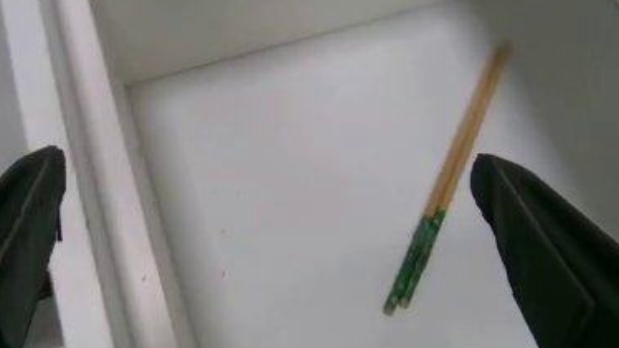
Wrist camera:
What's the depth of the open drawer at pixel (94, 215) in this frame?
The camera is separated from the open drawer at pixel (94, 215) by 228mm.

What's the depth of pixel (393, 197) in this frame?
The camera is separated from pixel (393, 197) by 420mm.

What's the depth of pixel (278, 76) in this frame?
The camera is separated from pixel (278, 76) by 442mm.

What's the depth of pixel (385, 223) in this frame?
The camera is separated from pixel (385, 223) by 411mm.

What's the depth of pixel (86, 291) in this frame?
The camera is separated from pixel (86, 291) by 201mm.

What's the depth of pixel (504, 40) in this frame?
The camera is separated from pixel (504, 40) by 480mm.

